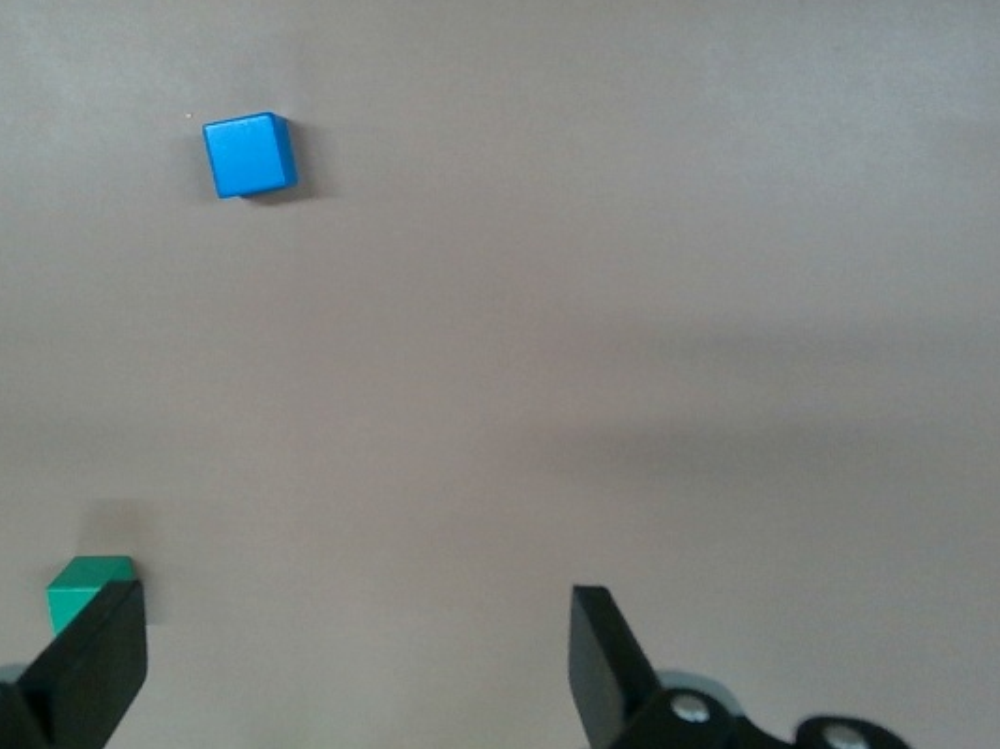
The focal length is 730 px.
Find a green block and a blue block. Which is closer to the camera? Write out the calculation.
Green block: pixel (85, 572), depth ≈ 59.5 cm
Blue block: pixel (251, 160), depth ≈ 48.7 cm
Compare the depths: 48.7 < 59.5
Answer: blue block
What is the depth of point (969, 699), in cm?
62.7
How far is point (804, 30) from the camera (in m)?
0.507
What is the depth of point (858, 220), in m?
0.536
